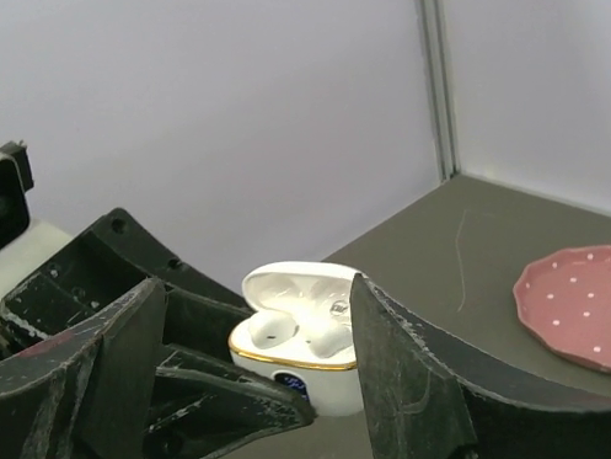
Give your best guess for how wide the white earbud at 272,329 is. [cm] Tell me briefly.
Somewhere near 1.7 centimetres.
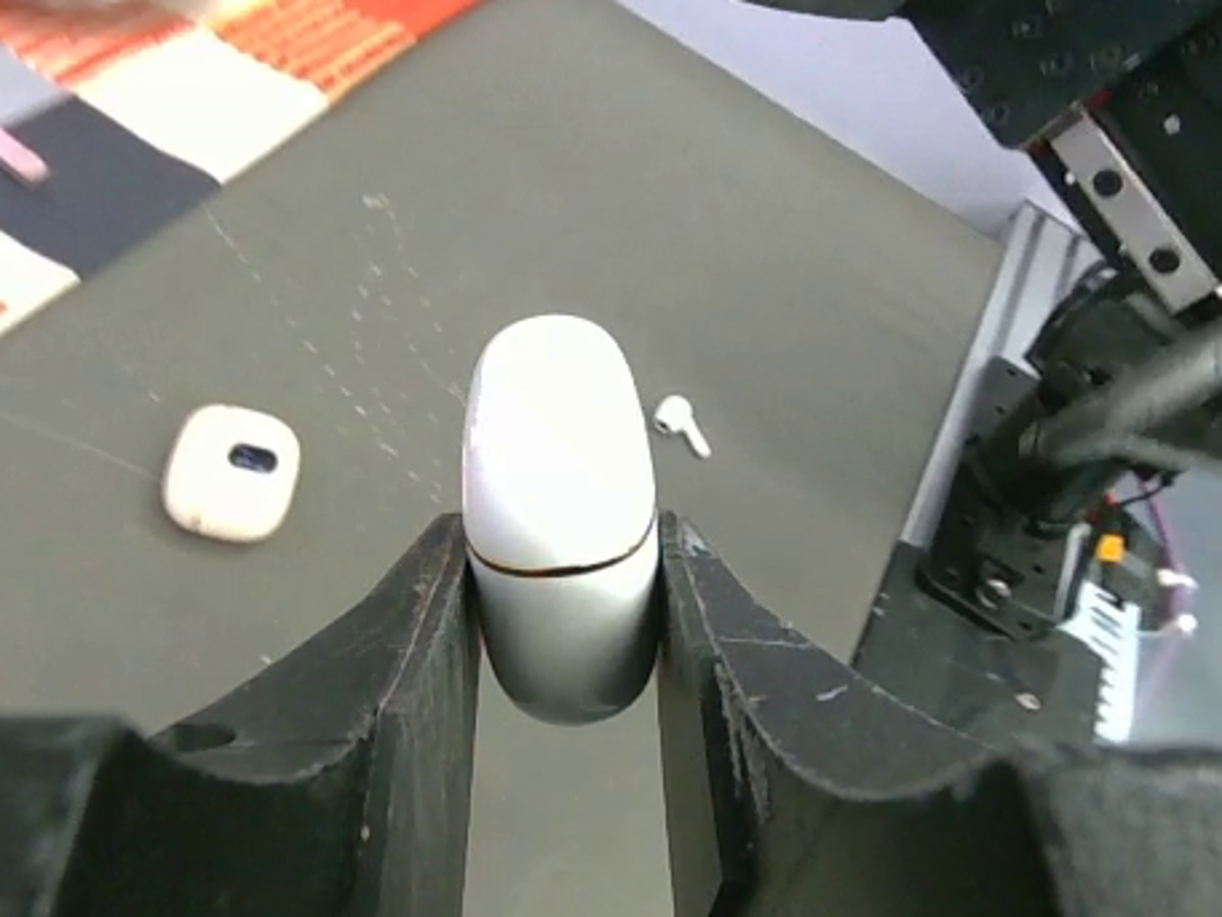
Give your best guess for how wide the white charging case at 562,541 is. [cm] Tell me briefly.
Somewhere near 2.1 centimetres.
